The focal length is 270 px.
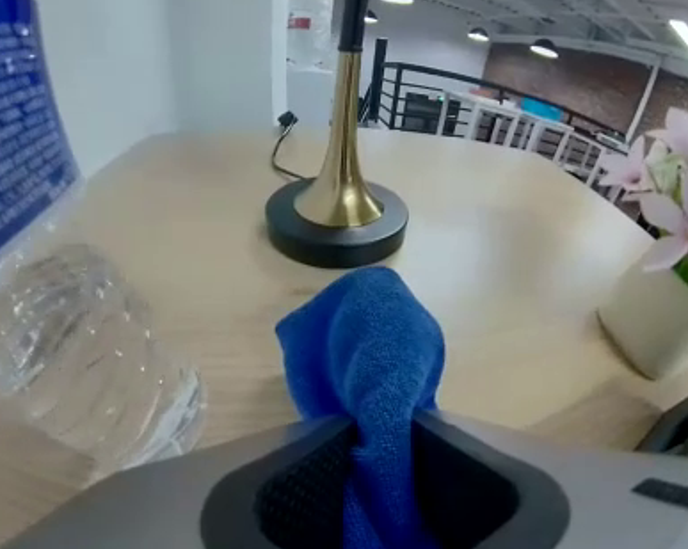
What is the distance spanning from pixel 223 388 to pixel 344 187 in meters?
0.168

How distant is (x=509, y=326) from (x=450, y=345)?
0.055m

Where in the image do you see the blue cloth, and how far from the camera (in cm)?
(376, 416), 9.0 cm

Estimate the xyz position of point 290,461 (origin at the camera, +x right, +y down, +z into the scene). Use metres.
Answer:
(-0.015, 0.050, 0.064)

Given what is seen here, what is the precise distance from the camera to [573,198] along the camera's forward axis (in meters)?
0.400

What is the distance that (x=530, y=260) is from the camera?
0.239 meters

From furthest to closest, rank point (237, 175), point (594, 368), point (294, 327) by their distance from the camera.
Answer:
1. point (237, 175)
2. point (594, 368)
3. point (294, 327)

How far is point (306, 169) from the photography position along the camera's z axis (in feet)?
1.164

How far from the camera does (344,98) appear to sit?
0.565ft

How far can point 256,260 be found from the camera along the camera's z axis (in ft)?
0.713

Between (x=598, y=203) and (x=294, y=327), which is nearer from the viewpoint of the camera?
(x=294, y=327)

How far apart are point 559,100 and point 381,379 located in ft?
20.756

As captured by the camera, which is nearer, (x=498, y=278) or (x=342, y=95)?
(x=342, y=95)

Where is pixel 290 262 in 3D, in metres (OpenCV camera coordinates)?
(-0.043, -0.010, 0.217)

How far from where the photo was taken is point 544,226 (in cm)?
29.5

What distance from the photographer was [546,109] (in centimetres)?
214.7

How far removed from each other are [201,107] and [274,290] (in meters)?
0.827

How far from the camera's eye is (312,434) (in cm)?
8.0
